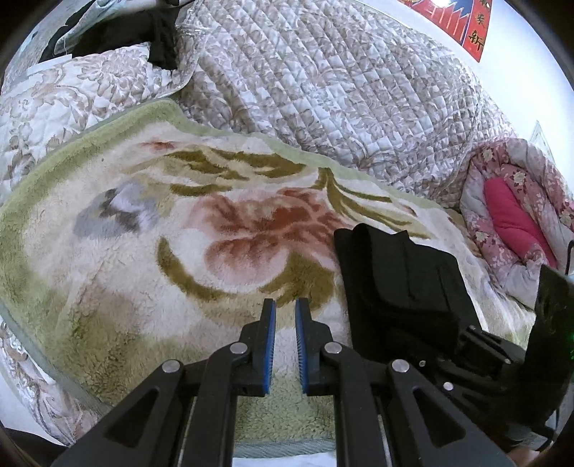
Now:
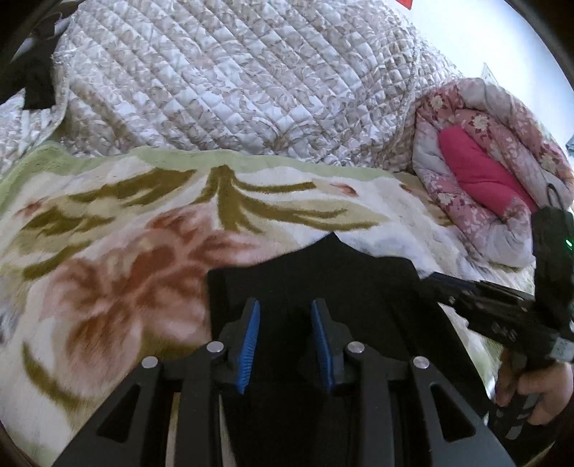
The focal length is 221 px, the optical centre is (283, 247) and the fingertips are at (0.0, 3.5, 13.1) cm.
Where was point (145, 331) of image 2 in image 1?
[291, 255]
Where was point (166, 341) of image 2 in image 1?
[310, 263]
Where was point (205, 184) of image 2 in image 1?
[318, 177]
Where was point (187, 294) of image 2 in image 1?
[321, 240]
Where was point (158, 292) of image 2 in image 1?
[302, 232]
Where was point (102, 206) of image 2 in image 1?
[239, 166]
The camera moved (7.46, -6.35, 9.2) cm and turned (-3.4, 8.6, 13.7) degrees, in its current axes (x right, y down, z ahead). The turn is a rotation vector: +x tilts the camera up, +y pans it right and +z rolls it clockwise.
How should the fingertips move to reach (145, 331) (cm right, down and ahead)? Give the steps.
Same point in image 1: (291, 255)
Lens distortion: too large to triangulate
Depth ≈ 12.6 cm
Right of the camera ≈ -9.8 cm
Down from the camera ≈ 6.0 cm
From the fingertips = (right, down, depth) − fingertips = (-9.8, 6.0, 12.6) − (0.0, 3.5, 13.1) = (-9.8, 2.5, -0.5) cm
Would closing now pinch that exact spot? no
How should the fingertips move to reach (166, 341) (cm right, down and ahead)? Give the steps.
Same point in image 1: (310, 263)
Lens distortion: too large to triangulate
Depth ≈ 12.4 cm
Right of the camera ≈ -7.9 cm
Down from the camera ≈ 6.4 cm
From the fingertips = (right, down, depth) − fingertips = (-7.9, 6.4, 12.4) − (0.0, 3.5, 13.1) = (-7.9, 2.9, -0.7) cm
Would closing now pinch that exact spot? no
